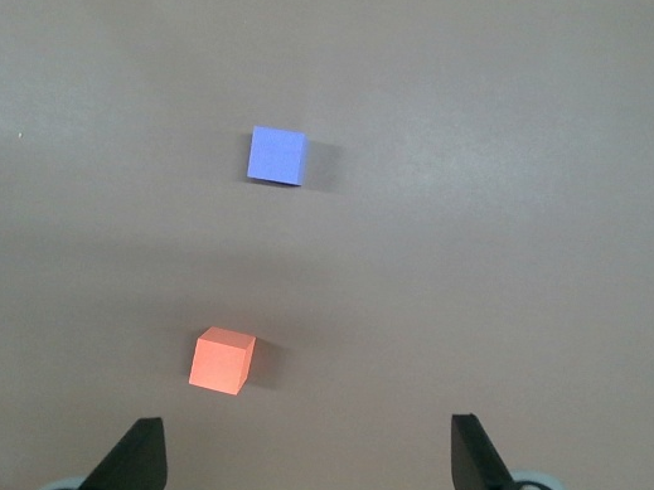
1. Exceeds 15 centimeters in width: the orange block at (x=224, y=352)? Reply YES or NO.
NO
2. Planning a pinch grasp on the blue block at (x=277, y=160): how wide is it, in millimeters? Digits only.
65
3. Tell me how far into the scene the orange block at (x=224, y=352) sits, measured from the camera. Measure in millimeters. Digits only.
599
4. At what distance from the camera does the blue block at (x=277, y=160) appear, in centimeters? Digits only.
56.9
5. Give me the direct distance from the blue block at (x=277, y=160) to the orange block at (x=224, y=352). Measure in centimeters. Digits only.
24.2
